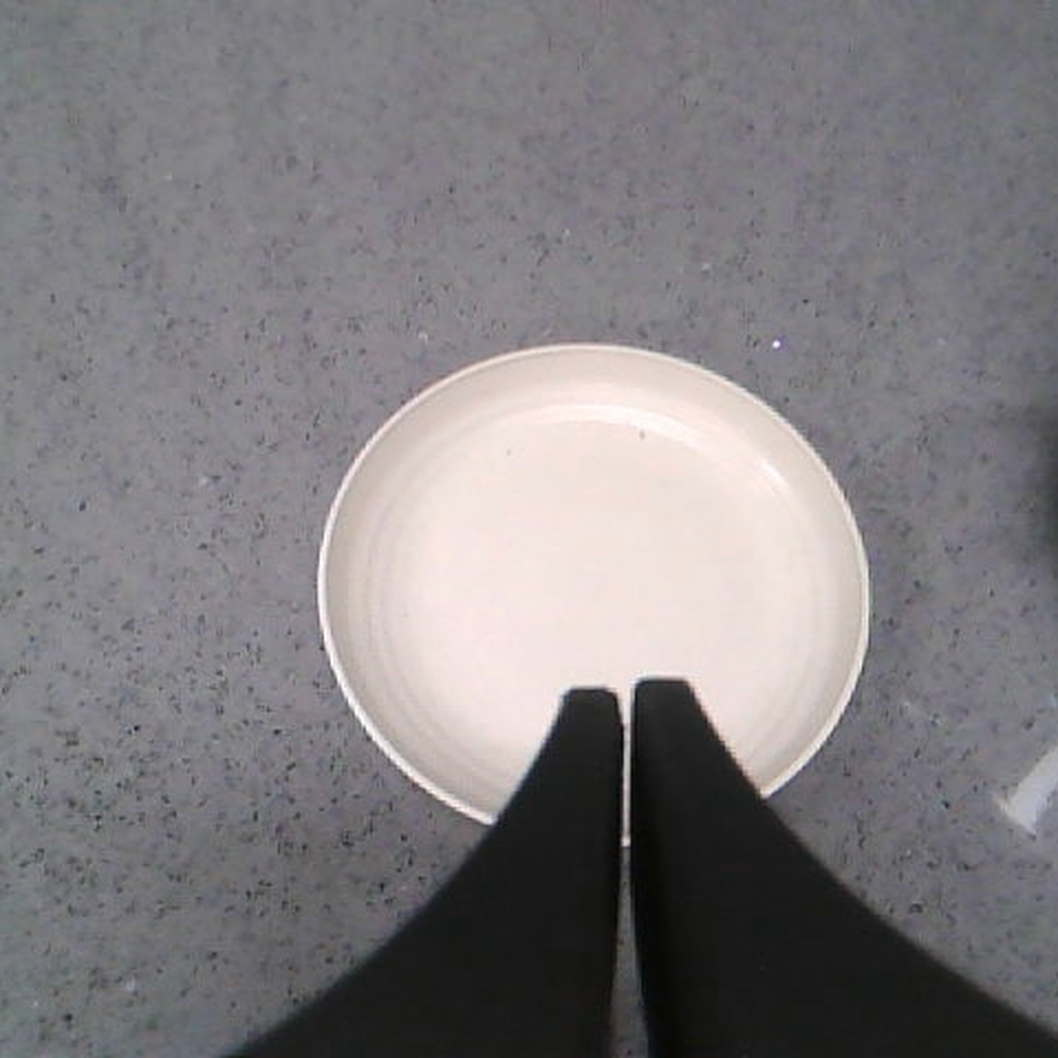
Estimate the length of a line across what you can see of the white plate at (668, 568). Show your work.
Physical size ≈ 19.3 cm
Edges: (321, 604), (863, 548)
Apparent size = √((863 − 321)² + (604 − 548)²) = 545 px
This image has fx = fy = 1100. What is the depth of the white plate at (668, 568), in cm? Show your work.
Depth = focal length × physical size ÷ apparent size = 1100 × 19.3 ÷ 545 = 39.0 cm
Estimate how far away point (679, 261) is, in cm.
50.1
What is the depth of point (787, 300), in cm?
49.6
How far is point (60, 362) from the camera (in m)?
0.442
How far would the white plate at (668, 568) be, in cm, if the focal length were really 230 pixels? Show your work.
Depth = focal length × physical size ÷ apparent size = 230 × 19.3 ÷ 545 = 8.1 cm
